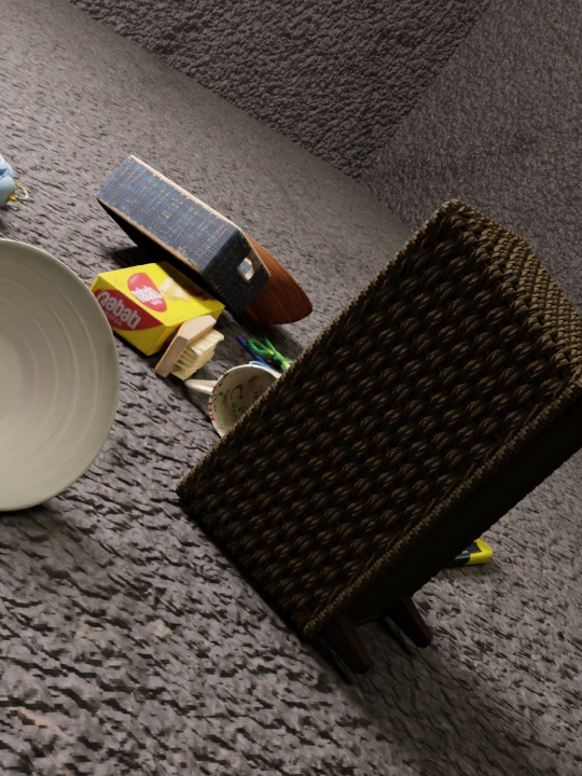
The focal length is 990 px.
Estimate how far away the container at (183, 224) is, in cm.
120.1
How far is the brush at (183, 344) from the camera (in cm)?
102.7
